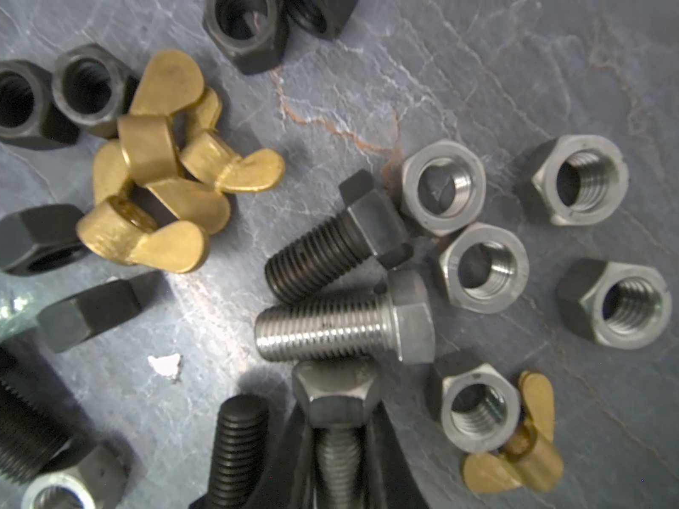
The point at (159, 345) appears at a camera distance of 9 centimetres.
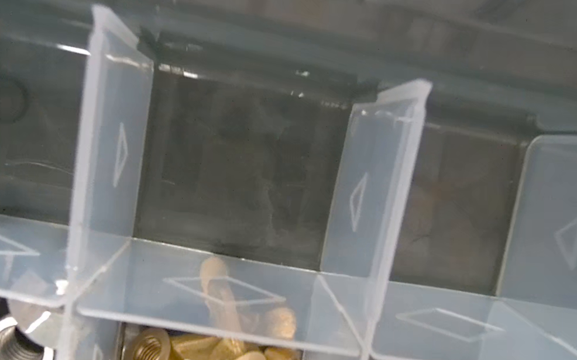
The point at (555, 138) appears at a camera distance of 15 centimetres.
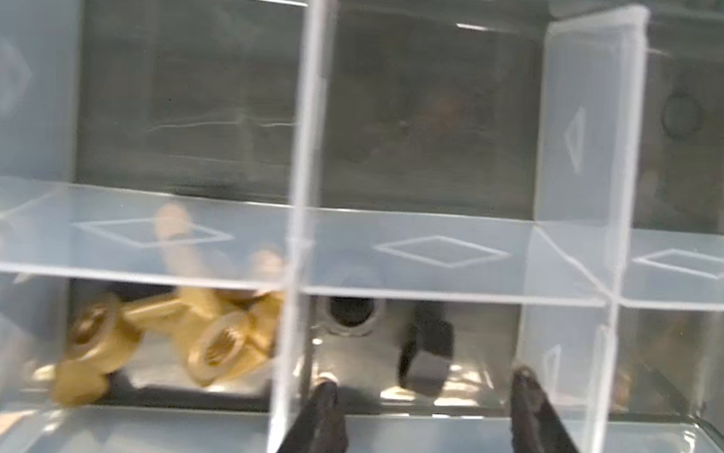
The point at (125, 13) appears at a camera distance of 15 centimetres.
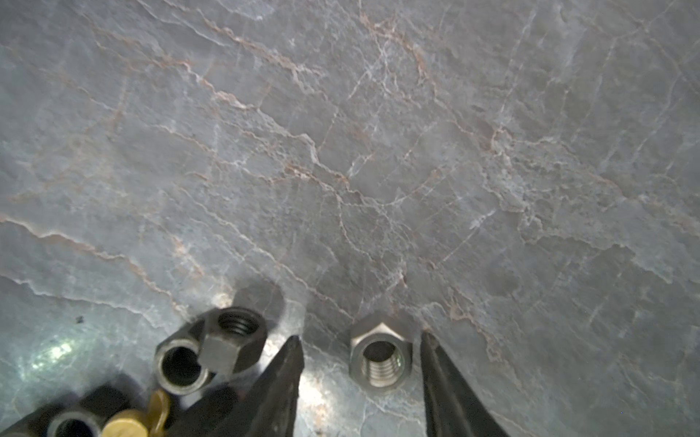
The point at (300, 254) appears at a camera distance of 10 centimetres.
